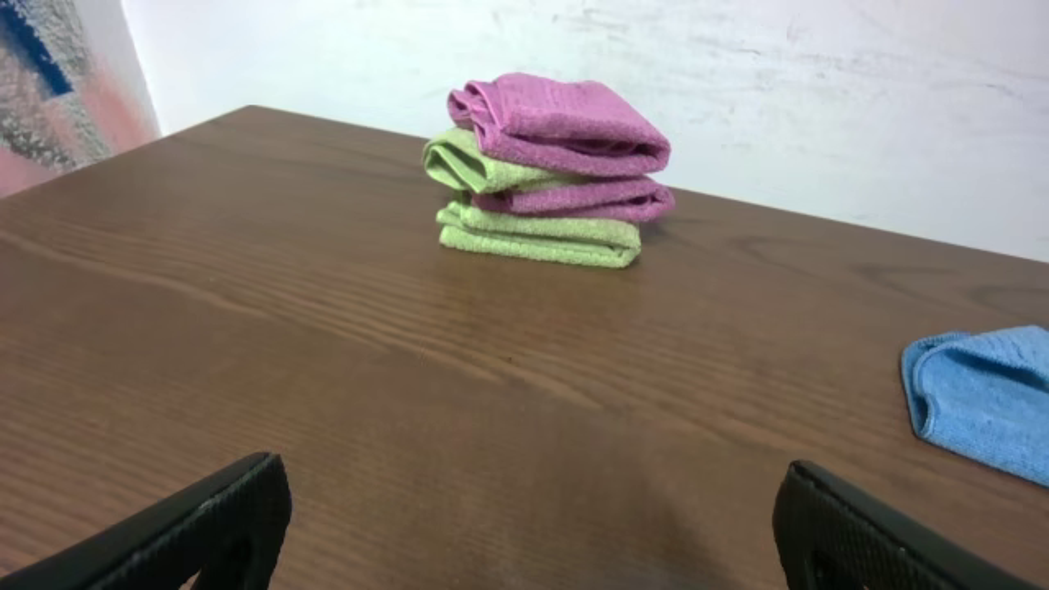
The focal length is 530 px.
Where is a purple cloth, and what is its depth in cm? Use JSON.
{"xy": [554, 125], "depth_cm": 36.8}
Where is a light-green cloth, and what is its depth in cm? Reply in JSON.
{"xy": [592, 243], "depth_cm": 42.6}
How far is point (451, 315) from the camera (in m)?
0.369
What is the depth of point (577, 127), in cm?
37.5
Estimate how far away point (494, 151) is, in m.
0.358
